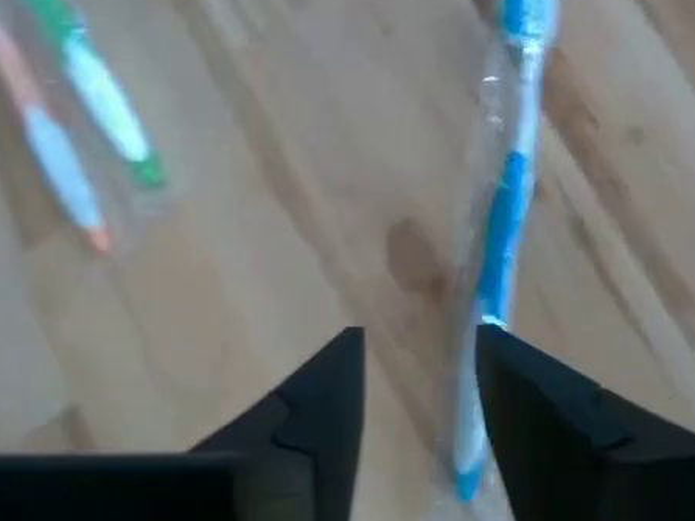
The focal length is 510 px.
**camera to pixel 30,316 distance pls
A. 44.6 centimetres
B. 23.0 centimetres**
B

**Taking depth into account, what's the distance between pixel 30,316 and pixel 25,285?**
1.4 centimetres

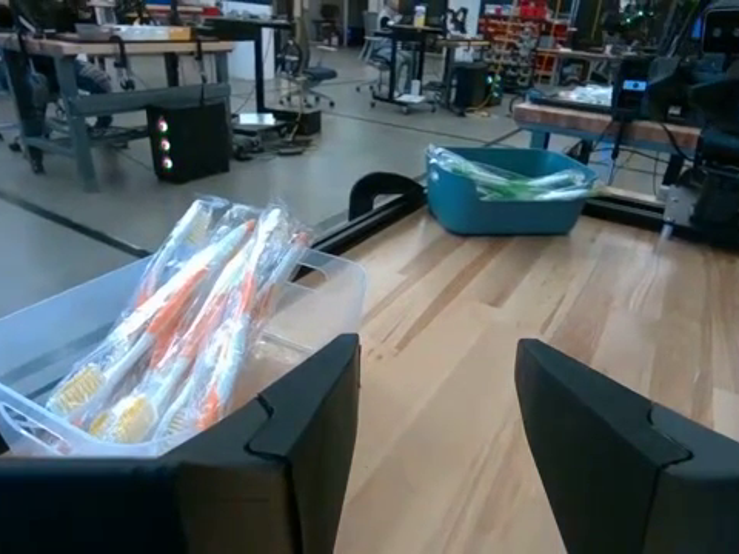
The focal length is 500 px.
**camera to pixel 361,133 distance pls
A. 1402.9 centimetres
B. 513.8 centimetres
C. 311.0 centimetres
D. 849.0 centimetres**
B

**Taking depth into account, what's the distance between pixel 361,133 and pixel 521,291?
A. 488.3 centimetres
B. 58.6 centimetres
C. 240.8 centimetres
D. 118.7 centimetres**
A

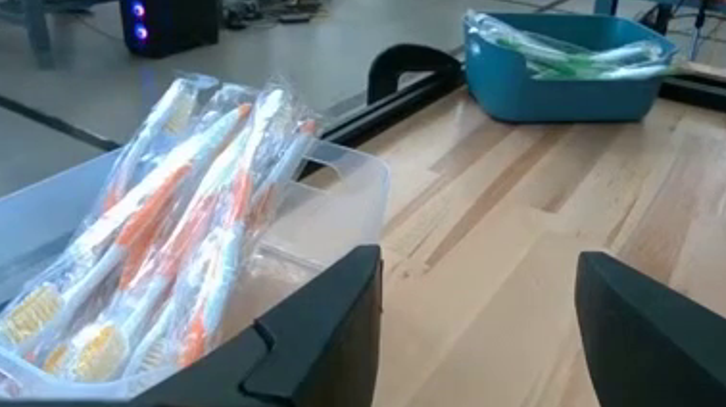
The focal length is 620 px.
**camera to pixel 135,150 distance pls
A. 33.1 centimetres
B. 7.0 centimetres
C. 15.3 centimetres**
A

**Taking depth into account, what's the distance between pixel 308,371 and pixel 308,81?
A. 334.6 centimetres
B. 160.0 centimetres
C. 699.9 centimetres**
A

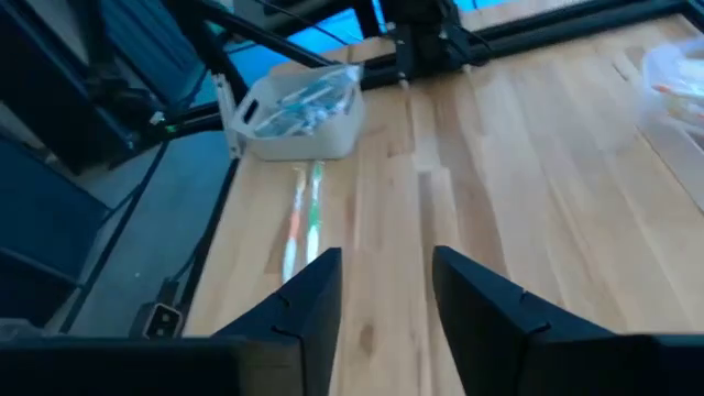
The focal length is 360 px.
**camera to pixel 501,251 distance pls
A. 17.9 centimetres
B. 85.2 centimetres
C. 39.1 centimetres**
C

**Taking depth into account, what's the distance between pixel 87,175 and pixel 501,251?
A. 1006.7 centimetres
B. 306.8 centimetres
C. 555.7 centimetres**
B

